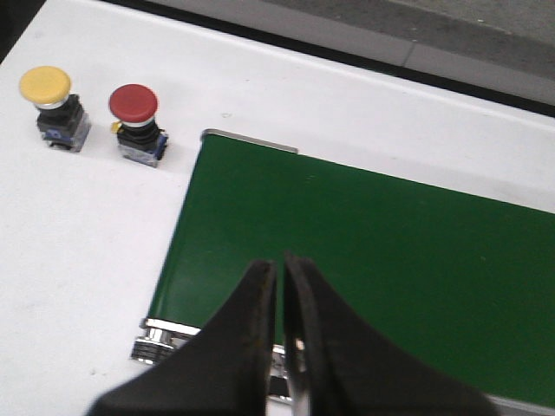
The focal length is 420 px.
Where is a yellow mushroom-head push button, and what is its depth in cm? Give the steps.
Location: (50, 94)
Edges: (37, 67), (76, 151)
Span in pixels = √((76 − 37)² + (151 − 67)²) = 93 px
Actual span ≈ 7.9 cm
Depth = focal length × actual span ÷ span in pixels = 420 × 7.9 ÷ 93 = 35.7 cm
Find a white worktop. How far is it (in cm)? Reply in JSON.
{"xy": [77, 250], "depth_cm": 35.5}
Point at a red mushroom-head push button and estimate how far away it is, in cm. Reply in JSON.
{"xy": [136, 116], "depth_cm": 33.8}
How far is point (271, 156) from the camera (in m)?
0.344
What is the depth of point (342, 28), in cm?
46.1
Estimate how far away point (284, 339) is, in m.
0.116
